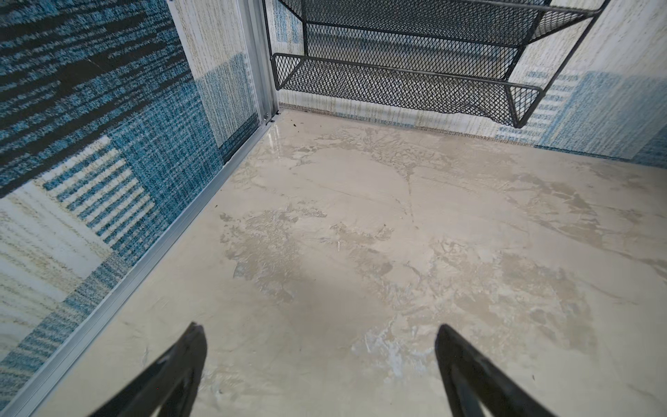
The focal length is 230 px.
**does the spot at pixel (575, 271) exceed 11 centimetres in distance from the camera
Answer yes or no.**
Yes

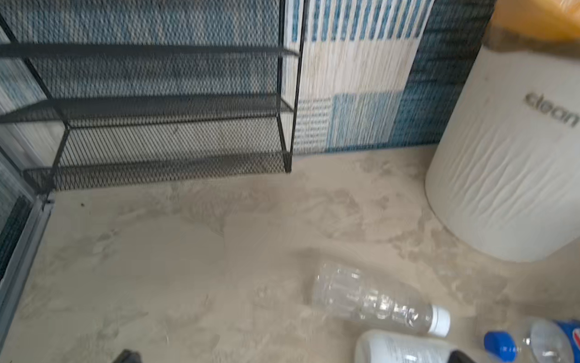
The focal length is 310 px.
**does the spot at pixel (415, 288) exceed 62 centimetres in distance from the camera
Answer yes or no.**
No

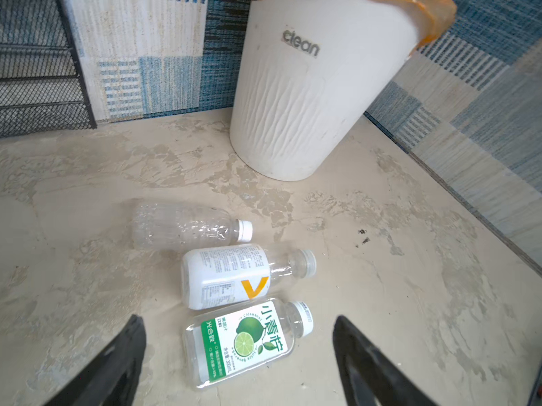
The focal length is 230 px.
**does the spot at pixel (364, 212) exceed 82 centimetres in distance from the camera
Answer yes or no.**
No

